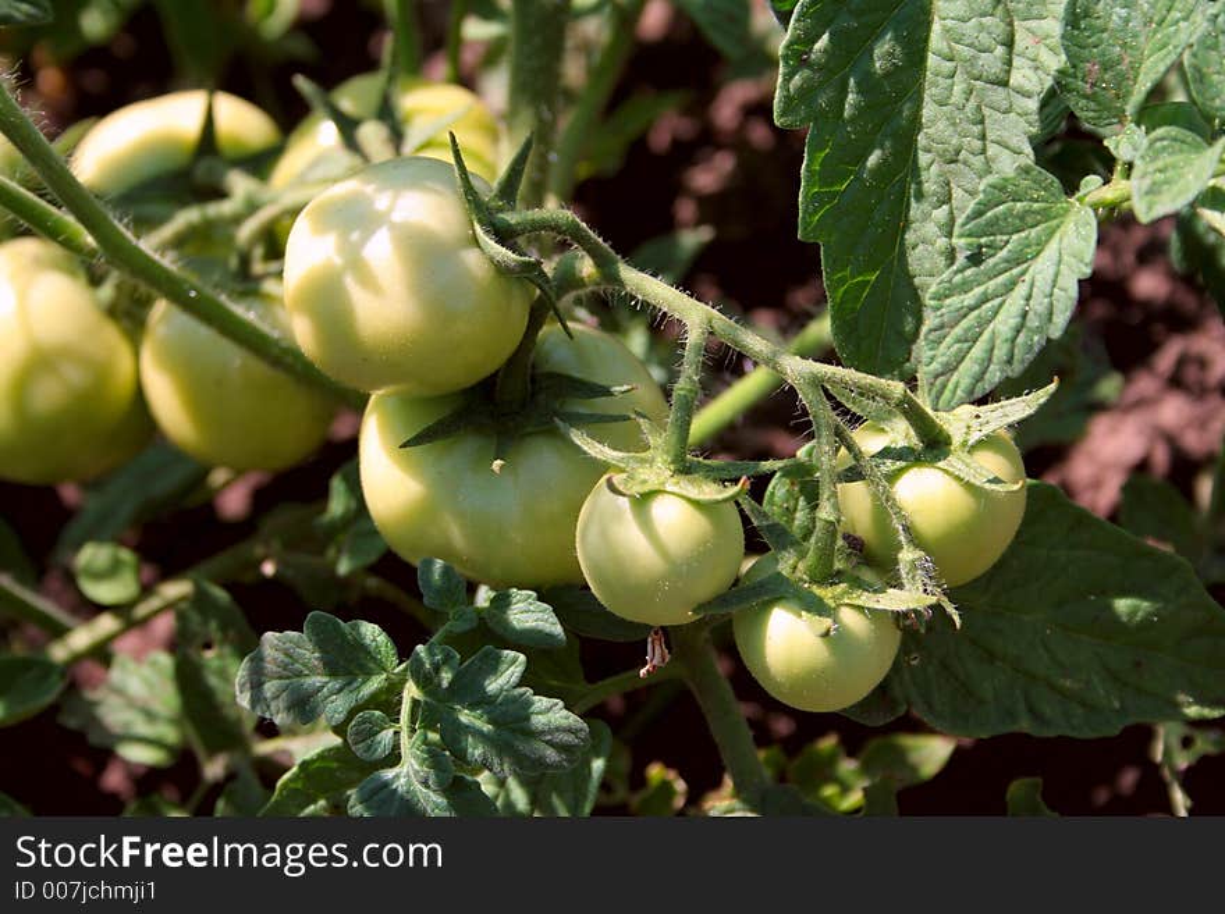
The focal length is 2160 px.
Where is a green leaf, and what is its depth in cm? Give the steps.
Position in the image: (1005, 284)
Opposite edges: (941, 406), (1058, 184)
Size in pixels = √((1058 − 941)² + (406 − 184)²) = 251 px
Physical size ≈ 4.8 cm
Distance from the camera = focal length × physical size ÷ size in pixels = 2160 × 4.8 ÷ 251 = 41.3 cm
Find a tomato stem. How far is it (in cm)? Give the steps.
Position in the image: (720, 708)
Opposite edges: (682, 625), (757, 803)
Size in pixels = √((757 − 682)² + (803 − 625)²) = 193 px
Physical size ≈ 4.2 cm
Distance from the camera = focal length × physical size ÷ size in pixels = 2160 × 4.2 ÷ 193 = 47.0 cm
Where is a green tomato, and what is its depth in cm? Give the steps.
Position in the image: (504, 498)
Opposite edges: (382, 532), (657, 390)
Size in pixels = √((657 − 382)² + (532 − 390)²) = 309 px
Physical size ≈ 6.5 cm
Distance from the camera = focal length × physical size ÷ size in pixels = 2160 × 6.5 ÷ 309 = 45.4 cm
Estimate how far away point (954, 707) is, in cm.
46.5
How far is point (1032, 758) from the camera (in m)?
0.58
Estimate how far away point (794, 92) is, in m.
0.43
